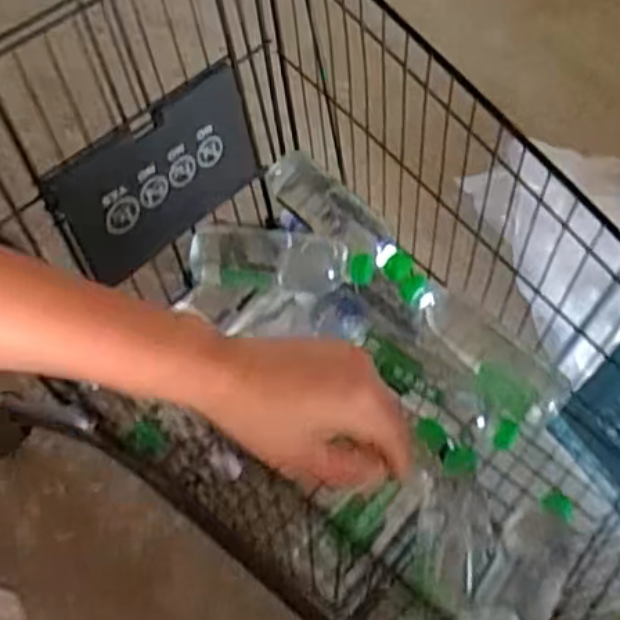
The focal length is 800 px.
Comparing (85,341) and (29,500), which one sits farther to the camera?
(29,500)

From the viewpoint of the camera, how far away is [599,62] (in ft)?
5.537

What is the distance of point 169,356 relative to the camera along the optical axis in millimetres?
403

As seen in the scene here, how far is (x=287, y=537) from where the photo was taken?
0.818m

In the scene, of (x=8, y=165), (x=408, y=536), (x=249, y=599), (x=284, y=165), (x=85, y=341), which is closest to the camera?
(x=85, y=341)

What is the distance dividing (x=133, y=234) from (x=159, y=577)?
590 millimetres

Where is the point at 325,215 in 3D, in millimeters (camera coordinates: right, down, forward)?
(18, -109, 903)

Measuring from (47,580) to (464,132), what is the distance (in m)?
0.887

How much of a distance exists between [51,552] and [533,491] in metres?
0.727

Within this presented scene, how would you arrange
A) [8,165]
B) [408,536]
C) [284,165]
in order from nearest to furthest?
[8,165], [408,536], [284,165]

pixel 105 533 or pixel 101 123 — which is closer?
pixel 101 123

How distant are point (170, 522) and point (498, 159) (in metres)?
0.784

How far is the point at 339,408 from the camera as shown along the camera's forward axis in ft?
1.363

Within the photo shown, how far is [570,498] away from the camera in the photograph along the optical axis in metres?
0.830

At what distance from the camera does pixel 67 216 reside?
738 mm

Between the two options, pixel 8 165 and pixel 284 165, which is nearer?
pixel 8 165

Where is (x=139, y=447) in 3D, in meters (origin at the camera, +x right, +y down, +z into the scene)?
(-0.167, 0.132, 0.812)

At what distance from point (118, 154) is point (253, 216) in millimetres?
210

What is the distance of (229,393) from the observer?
41.3 cm

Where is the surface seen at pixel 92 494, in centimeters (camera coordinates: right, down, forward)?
(-32.5, 27.2, 124.9)

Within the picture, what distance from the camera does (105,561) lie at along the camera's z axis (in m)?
1.203

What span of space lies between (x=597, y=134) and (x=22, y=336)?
5.043ft

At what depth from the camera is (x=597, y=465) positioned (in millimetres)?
824
